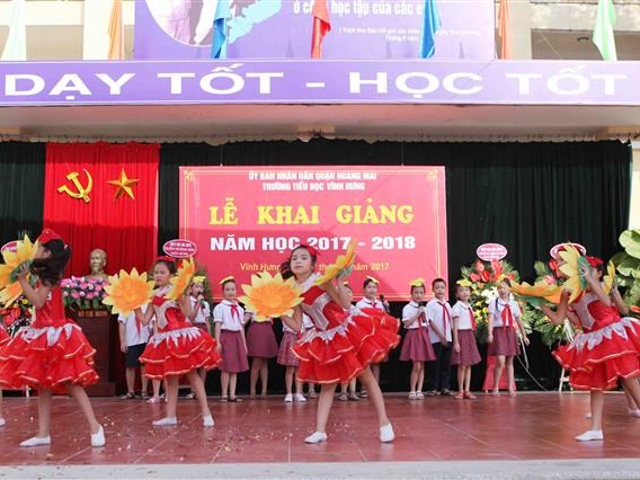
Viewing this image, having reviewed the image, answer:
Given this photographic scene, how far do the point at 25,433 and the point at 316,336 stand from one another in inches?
110

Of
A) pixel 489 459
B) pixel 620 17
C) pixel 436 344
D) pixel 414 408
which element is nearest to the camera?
pixel 489 459

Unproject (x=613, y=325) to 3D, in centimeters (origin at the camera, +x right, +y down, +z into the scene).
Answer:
(235, 68, 613)

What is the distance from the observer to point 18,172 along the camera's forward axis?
36.7 feet

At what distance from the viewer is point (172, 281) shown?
6.63m

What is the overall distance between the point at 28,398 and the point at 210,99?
15.5ft

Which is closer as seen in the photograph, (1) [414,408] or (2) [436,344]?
(1) [414,408]

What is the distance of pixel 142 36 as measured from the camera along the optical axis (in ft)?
38.8

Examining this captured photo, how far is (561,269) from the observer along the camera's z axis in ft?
20.0

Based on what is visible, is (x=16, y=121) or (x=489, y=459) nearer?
(x=489, y=459)

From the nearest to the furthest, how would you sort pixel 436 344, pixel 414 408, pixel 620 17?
pixel 414 408
pixel 436 344
pixel 620 17

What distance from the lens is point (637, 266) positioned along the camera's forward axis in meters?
11.0

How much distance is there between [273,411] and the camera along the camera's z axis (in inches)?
335

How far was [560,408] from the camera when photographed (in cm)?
866

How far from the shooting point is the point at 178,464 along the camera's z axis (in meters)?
4.84

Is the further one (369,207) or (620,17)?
(620,17)

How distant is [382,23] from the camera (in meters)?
12.0

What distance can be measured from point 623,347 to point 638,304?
5.28 metres

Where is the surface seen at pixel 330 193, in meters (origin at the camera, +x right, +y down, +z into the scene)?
(0.16, -0.69, 11.18)

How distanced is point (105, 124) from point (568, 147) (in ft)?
22.9

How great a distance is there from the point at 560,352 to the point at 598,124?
6025 mm

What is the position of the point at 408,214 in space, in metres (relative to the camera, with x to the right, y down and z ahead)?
(1.29, -0.37, 11.16)

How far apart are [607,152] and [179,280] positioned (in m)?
7.67
